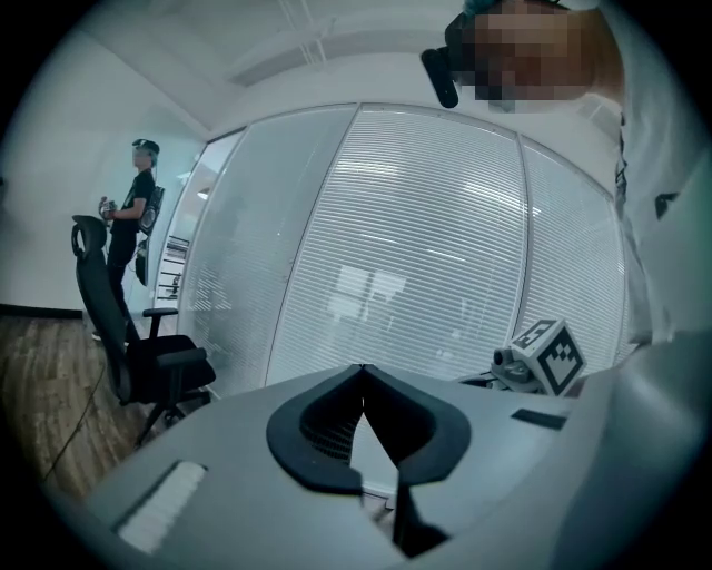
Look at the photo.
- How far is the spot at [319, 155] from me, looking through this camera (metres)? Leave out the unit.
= 0.879
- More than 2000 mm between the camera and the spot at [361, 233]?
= no
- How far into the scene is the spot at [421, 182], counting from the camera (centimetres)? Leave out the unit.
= 73.6
